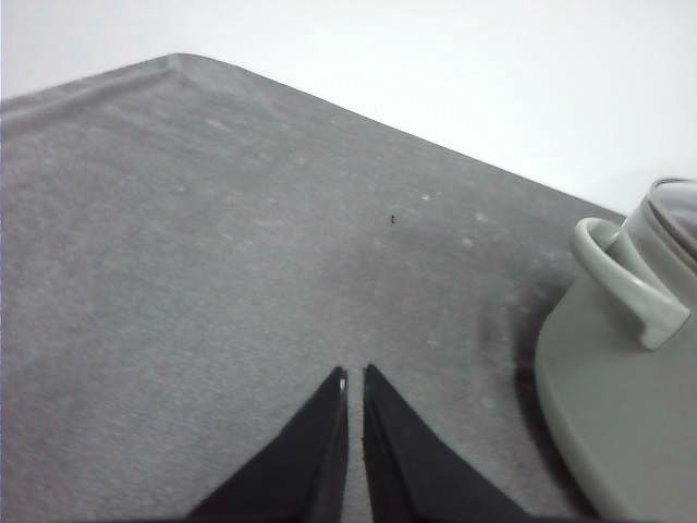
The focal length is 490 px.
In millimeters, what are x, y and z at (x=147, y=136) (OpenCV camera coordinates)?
(-197, -113, 455)

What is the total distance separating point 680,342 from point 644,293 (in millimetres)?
26

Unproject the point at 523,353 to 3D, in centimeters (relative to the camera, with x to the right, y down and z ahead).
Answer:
(11.9, 6.9, 36.7)

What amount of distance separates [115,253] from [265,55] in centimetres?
49.9

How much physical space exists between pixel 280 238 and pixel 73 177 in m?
0.155

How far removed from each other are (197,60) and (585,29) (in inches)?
20.38

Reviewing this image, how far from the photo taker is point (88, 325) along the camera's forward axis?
0.262m

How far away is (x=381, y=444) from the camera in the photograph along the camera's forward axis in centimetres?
9.0

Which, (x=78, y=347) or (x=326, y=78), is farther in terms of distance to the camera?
(x=326, y=78)

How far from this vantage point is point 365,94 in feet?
2.365

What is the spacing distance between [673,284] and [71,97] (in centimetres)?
49.6

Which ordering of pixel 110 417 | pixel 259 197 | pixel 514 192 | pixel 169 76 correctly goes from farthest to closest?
pixel 514 192
pixel 169 76
pixel 259 197
pixel 110 417

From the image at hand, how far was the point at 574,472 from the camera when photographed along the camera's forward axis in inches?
10.29

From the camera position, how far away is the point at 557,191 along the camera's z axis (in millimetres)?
734

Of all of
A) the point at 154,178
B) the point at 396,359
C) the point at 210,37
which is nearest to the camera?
the point at 396,359

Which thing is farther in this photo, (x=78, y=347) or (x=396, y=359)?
(x=396, y=359)

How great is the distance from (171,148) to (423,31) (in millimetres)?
391

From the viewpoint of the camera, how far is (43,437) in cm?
20.7

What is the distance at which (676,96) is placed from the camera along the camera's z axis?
650 millimetres

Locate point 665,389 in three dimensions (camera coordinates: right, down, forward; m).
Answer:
(0.132, 0.056, 0.217)

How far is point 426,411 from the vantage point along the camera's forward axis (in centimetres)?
28.9

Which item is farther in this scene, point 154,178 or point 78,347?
point 154,178

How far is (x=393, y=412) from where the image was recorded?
101 millimetres
